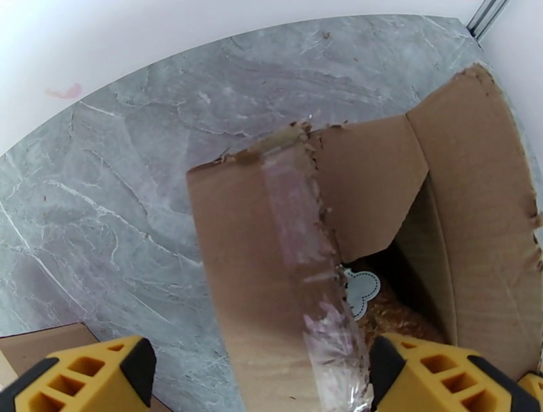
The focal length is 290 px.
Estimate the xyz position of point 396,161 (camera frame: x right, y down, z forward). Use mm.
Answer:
(69, -27, 137)

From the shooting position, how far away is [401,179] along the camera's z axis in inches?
5.36

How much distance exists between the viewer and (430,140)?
13.1cm

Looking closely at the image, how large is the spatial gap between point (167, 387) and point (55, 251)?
23.7 cm

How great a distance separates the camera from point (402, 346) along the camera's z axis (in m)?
0.08

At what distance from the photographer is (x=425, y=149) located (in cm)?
13.7

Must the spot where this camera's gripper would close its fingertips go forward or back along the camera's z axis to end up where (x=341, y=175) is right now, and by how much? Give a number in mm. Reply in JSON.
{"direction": "forward", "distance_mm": 47}

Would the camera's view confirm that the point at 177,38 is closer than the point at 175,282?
No

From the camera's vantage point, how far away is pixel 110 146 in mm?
330

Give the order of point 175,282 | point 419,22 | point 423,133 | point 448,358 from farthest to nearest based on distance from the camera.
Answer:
point 419,22
point 175,282
point 423,133
point 448,358

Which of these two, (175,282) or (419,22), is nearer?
(175,282)

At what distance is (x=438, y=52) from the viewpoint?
13.59 inches

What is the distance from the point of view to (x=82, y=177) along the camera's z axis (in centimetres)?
32.5

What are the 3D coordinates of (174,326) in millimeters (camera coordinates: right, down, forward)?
(-103, 128, 292)

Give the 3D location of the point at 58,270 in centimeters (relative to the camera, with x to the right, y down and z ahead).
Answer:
(-28.4, 7.9, 30.6)

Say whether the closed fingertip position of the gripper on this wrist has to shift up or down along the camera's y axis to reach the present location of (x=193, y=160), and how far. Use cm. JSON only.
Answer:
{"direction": "up", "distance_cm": 10.8}

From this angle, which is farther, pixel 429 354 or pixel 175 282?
pixel 175 282

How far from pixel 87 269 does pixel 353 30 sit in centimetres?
50.5

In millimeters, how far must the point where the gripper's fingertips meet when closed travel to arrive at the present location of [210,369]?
241

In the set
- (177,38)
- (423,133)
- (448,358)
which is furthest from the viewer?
(177,38)

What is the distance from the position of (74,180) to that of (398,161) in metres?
0.38

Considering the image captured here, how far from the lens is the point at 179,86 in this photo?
0.34m

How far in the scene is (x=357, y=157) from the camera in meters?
0.14

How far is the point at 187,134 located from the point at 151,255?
14.9cm

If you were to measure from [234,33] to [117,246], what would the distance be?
0.33 m

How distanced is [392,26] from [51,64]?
51.7 cm

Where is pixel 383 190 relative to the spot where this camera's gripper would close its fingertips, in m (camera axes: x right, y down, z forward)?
(0.058, -0.060, 0.045)
